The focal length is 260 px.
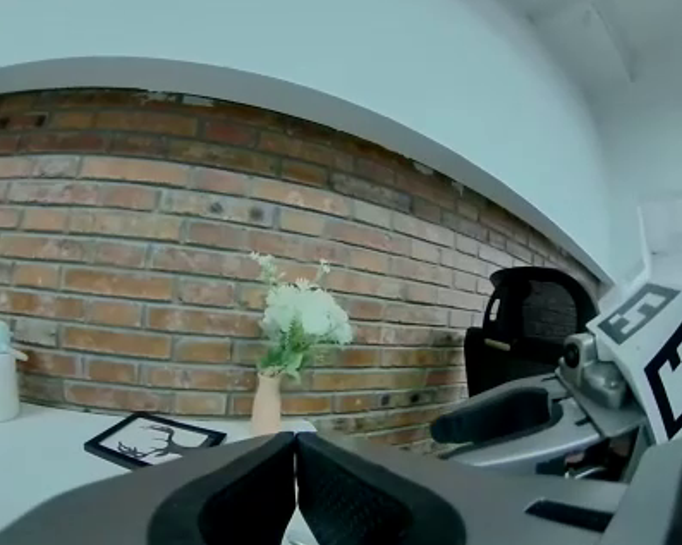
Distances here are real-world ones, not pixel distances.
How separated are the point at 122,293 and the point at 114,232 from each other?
12.0 centimetres

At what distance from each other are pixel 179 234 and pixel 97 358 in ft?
0.981

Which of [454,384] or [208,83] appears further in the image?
[454,384]

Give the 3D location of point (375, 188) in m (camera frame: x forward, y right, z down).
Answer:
(0.660, 0.089, -0.214)

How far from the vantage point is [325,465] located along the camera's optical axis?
2.81 inches

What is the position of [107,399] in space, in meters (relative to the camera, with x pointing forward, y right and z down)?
(0.341, -0.453, 0.243)

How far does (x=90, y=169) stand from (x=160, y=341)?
0.384 m

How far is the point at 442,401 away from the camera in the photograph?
0.744 metres

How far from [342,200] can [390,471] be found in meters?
0.599

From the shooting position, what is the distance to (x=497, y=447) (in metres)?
0.124

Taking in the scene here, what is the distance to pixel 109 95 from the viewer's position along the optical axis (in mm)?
374

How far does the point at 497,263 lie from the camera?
0.900 metres

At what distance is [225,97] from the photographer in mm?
449

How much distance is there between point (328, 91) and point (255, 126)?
181mm

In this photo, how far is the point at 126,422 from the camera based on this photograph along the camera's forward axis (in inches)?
12.65

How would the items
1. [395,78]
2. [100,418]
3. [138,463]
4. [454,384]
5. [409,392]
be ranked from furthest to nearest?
[454,384] > [409,392] > [395,78] > [100,418] > [138,463]

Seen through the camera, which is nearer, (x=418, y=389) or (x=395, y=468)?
(x=395, y=468)

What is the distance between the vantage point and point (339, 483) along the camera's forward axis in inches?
2.52

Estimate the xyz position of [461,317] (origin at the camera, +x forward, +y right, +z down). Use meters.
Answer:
(0.790, 0.379, 0.132)

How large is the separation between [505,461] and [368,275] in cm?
53.0

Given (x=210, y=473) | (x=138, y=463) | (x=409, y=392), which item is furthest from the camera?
(x=409, y=392)

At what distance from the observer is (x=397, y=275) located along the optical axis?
67.6 centimetres
